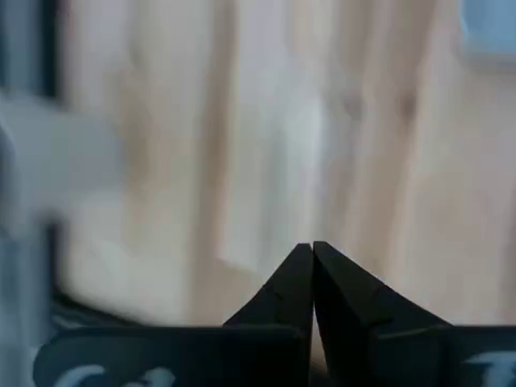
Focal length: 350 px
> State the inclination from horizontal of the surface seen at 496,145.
Around 0°.
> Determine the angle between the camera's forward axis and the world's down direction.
Around 23°.
